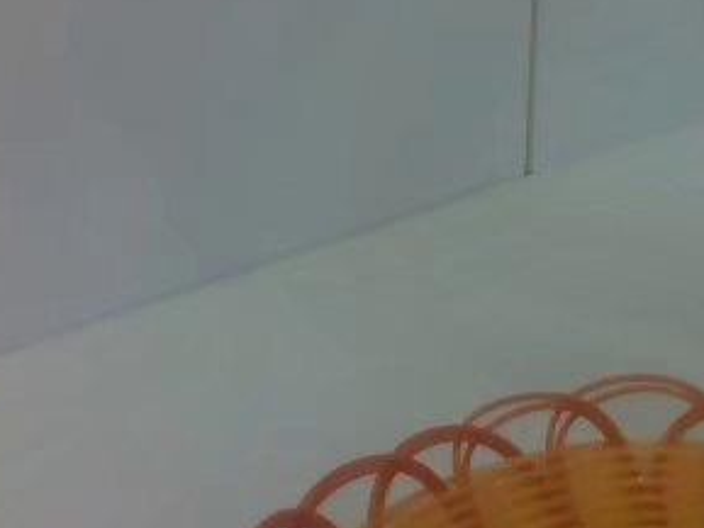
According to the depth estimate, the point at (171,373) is 48.3 centimeters from the camera.
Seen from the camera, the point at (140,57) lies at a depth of 50.0 centimeters.
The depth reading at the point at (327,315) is 53.0 centimeters.
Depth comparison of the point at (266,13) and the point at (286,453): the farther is the point at (266,13).
